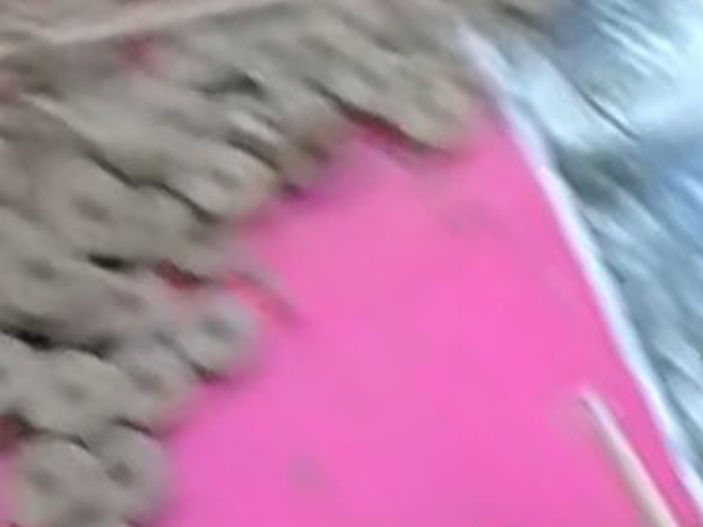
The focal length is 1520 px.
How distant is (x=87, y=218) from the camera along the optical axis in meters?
0.62

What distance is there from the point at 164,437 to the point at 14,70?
20.1 cm

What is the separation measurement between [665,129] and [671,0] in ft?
0.23

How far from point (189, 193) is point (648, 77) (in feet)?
0.69

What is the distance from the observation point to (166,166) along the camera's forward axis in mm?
637

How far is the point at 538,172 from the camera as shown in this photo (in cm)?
64.2

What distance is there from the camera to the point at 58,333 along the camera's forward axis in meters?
0.59

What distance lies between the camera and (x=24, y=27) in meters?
0.69

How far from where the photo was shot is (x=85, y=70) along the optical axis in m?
0.68

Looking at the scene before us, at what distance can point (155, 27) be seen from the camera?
68.4cm

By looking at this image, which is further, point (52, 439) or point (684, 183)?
point (684, 183)

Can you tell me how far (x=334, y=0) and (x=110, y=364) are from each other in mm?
201

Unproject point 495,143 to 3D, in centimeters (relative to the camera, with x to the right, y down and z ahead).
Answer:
(6.1, -5.1, 64.6)

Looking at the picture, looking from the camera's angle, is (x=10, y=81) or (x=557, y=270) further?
(x=10, y=81)

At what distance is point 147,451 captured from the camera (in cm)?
57.3

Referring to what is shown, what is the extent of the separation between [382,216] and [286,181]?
4.3 cm

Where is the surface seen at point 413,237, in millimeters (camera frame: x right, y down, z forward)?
(25, -11, 630)

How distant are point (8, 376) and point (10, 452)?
3.0cm

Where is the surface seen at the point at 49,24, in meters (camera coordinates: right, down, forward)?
(-0.138, -0.110, 0.685)

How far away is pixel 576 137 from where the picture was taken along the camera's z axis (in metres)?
0.66
